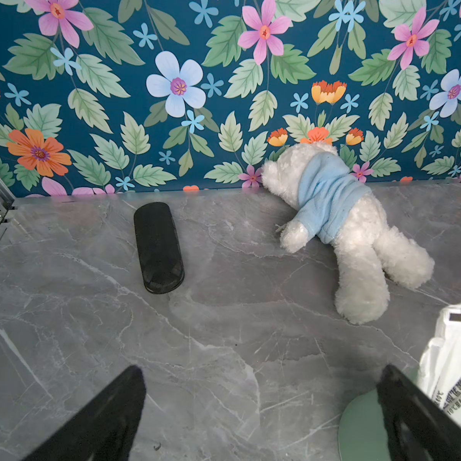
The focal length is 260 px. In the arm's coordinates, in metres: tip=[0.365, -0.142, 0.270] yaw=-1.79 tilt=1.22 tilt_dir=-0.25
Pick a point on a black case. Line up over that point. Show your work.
Black case: at (159, 247)
Spot straight below the gripper: (243, 450)
Error right in the image ~ -0.142 m
Error up in the image ~ 0.223 m
Image right, in the arm's axes = (cos(yaw), sin(yaw)) = (cos(-1.79), sin(-1.79)) = (-0.217, -0.976)
Image up, in the arm's axes = (-sin(yaw), cos(yaw)) = (0.976, -0.217)
Move = error right * image right + error up * image up = -0.142 * (-0.217, -0.976) + 0.223 * (0.976, -0.217) = (0.248, 0.090) m
Goal = tip + move = (0.365, -0.142) + (0.248, 0.090) = (0.613, -0.052) m
Distance to move = sqrt(0.248**2 + 0.090**2) = 0.264 m
Lined up before the move (within 0.02 m)? 0.264 >= 0.02, so no
